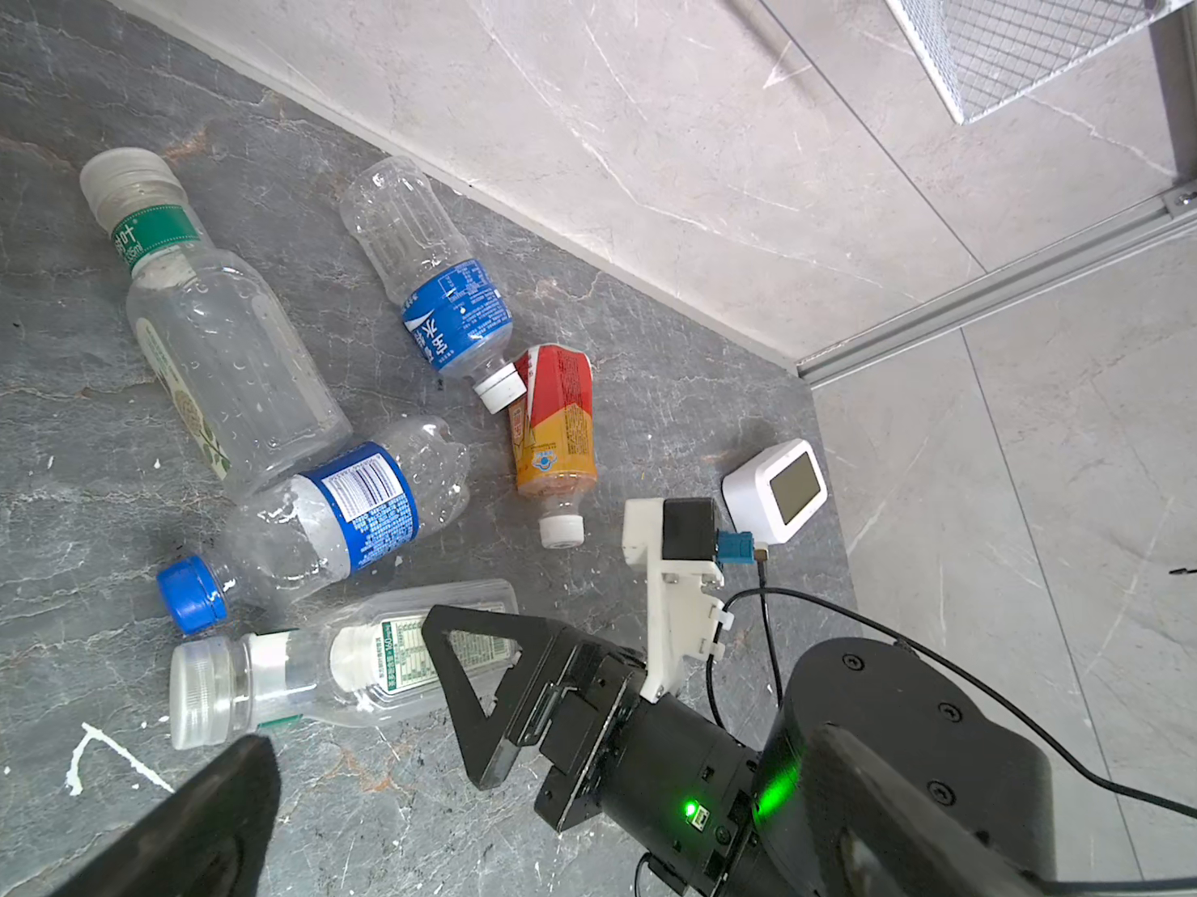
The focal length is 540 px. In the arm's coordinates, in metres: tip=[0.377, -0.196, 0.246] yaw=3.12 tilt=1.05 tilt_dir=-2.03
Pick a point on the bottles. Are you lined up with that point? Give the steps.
Bottles: at (347, 503)
Where the gripper would land if it went straight down: (247, 749)
Error right in the picture: about 0.012 m
Error up in the picture: about 0.102 m
Picture right, in the arm's axes = (cos(yaw), sin(yaw)) = (cos(3.12), sin(3.12)) = (-1.000, 0.022)
Picture up, in the arm's axes = (-sin(yaw), cos(yaw)) = (-0.022, -1.000)
Move = error right * picture right + error up * picture up = 0.012 * (-1.000, 0.022) + 0.102 * (-0.022, -1.000) = (-0.014, -0.102) m
Goal = tip + move = (0.377, -0.196) + (-0.014, -0.102) = (0.363, -0.298) m
Distance to move = sqrt((-0.014)^2 + (-0.102)^2) = 0.103 m
Lined up (within 0.02 m)? 0.103 >= 0.02, so no
